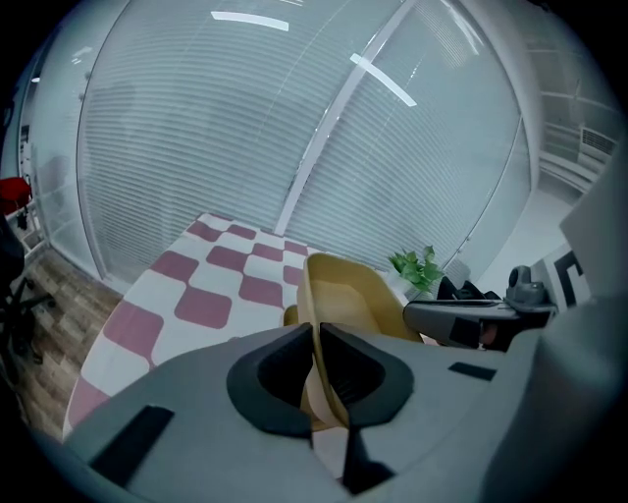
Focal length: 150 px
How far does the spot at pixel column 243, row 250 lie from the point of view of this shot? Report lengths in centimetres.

approx. 35 centimetres

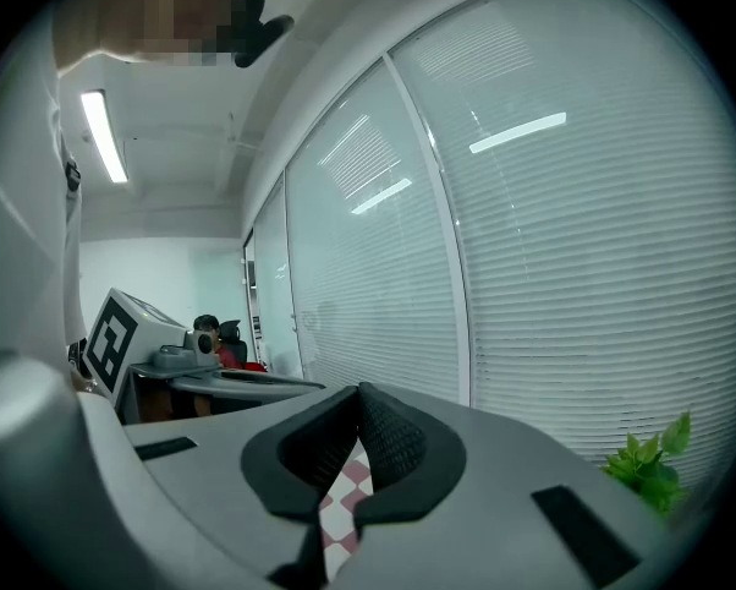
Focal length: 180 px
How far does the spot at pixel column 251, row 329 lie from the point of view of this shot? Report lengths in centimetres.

approx. 270 centimetres

